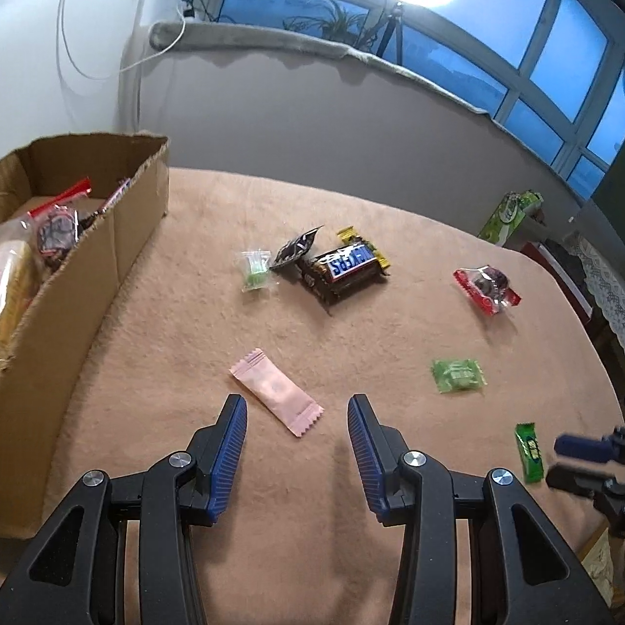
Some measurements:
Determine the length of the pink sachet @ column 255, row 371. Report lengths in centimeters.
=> It comes to about 5.0 centimeters.
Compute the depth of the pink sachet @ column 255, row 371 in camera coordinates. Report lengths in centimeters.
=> Roughly 15.4 centimeters from the viewpoint.
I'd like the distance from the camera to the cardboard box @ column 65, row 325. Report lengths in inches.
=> Its depth is about 3.9 inches.
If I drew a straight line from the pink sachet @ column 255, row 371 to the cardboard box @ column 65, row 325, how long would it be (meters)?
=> approx 0.097 meters
